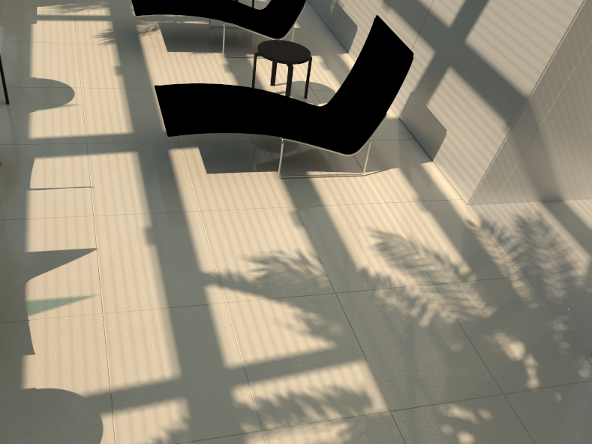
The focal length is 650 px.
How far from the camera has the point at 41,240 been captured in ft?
16.1

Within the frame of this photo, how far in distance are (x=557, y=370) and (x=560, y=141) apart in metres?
2.37

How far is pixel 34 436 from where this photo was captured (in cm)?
351

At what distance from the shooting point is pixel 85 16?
8.60 meters

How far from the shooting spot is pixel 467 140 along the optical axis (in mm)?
6219

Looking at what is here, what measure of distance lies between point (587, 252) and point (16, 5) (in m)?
7.17

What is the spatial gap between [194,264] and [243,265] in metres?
0.36

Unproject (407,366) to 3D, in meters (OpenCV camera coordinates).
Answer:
(0.74, 0.96, 4.27)

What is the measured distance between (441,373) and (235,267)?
5.59 feet

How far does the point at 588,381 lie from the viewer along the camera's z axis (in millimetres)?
4365

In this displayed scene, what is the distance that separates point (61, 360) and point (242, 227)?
1892 mm

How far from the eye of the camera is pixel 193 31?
8673mm

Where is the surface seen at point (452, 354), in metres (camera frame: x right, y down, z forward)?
(1.08, 0.91, 4.42)

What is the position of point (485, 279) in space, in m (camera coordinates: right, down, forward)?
(1.52, 0.45, 5.18)

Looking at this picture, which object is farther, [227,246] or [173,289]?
[227,246]

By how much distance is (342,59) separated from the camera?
857 centimetres

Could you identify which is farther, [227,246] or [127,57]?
[127,57]

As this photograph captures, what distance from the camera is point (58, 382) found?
384 centimetres

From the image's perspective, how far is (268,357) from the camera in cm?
419

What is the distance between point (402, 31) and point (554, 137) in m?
2.44

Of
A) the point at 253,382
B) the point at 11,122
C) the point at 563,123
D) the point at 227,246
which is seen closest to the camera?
the point at 253,382

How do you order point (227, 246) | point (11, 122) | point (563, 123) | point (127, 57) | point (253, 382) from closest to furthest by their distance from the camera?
point (253, 382) < point (227, 246) < point (563, 123) < point (11, 122) < point (127, 57)
